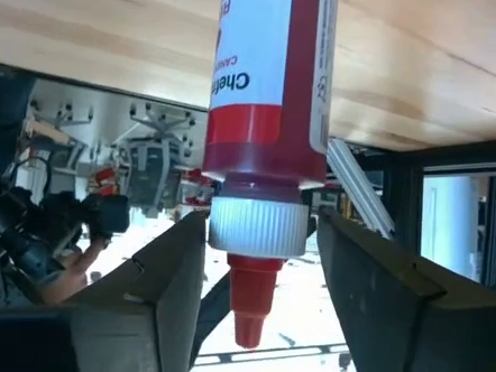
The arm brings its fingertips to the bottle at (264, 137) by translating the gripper 0.3 centimetres left, 3.2 centimetres up and 0.7 centimetres back.
